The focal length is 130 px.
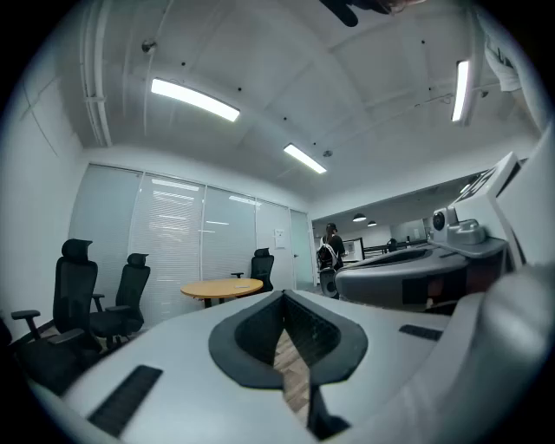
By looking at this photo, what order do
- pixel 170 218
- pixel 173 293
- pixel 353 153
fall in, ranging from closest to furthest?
pixel 173 293
pixel 170 218
pixel 353 153

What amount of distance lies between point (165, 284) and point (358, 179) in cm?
450.0

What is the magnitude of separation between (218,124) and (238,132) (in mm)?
446

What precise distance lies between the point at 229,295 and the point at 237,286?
32.9 centimetres

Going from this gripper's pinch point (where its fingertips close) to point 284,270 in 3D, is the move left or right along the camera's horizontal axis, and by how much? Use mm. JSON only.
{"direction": "right", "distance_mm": 120}

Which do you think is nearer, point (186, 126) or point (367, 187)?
point (186, 126)

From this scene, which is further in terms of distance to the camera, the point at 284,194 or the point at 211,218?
the point at 284,194

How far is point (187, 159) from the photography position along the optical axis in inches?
78.74

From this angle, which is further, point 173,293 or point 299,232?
point 299,232

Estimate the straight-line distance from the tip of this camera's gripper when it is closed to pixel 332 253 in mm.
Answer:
2063

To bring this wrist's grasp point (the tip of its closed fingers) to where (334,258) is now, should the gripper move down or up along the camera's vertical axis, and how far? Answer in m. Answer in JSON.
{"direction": "down", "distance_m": 0.492}

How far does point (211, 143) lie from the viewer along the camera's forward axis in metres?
2.341

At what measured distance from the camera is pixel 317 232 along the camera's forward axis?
4.291 meters

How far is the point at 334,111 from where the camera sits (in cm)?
206.9

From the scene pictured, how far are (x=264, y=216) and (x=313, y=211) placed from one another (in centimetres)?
180.3

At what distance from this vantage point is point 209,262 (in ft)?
6.336

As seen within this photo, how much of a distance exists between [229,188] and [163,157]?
1.361m

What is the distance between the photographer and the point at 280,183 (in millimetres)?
3519

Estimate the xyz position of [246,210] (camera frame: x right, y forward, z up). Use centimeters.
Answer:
(-65.1, 263.1, 27.8)

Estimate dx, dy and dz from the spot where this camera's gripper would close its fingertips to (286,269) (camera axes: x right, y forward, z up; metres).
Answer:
(0.184, 2.861, -1.018)

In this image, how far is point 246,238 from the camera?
8.139ft

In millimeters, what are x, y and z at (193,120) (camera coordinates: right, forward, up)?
(-1678, 1923, 2045)

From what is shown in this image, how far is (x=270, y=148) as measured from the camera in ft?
9.659

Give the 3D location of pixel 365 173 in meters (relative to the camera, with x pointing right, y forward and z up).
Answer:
(2.230, 2.867, 1.305)

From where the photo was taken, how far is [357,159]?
10.029 feet

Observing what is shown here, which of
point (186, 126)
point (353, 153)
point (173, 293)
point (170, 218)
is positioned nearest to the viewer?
point (173, 293)

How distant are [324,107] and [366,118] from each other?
1.004 meters
